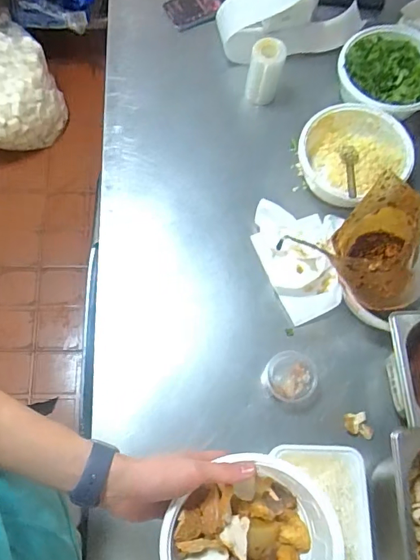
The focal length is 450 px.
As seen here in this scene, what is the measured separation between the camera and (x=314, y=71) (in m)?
0.878

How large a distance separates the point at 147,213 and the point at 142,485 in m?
0.457

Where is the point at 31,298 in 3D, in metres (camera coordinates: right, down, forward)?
(-0.612, 0.067, 1.502)

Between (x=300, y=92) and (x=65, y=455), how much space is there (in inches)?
29.30

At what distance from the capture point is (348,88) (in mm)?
809

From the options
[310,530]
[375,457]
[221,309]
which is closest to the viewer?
[310,530]

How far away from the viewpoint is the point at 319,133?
2.638 feet

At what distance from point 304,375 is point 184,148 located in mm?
428

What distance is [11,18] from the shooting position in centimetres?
173.7

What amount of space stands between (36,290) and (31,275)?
57 millimetres

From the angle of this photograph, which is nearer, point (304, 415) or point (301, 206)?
point (304, 415)

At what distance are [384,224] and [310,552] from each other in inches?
17.61

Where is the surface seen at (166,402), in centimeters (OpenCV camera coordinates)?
(-6.4, 18.3, 64.4)

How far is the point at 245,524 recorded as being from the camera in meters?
0.418

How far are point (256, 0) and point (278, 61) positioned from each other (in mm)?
114

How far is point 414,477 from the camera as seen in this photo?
52.7cm

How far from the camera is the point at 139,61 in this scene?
89.7cm

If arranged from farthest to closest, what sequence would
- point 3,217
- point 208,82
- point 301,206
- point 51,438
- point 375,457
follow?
point 3,217 → point 208,82 → point 301,206 → point 375,457 → point 51,438

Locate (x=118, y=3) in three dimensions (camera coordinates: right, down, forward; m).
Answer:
(-0.180, -0.519, 0.932)

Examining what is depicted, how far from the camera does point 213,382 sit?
2.144 ft

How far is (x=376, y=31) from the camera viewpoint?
0.856 meters

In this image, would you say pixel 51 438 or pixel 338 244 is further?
pixel 338 244

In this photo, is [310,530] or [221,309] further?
[221,309]
